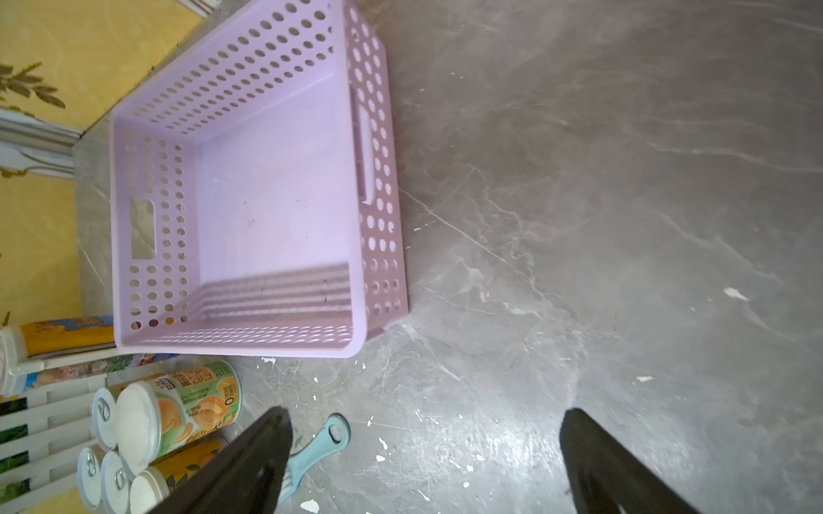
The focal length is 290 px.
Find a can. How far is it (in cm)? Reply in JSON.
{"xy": [169, 409], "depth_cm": 29.1}
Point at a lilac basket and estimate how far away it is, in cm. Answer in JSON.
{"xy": [253, 140], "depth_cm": 35.3}
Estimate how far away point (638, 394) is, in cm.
18.5
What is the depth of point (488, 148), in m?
0.23
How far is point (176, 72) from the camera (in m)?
0.28
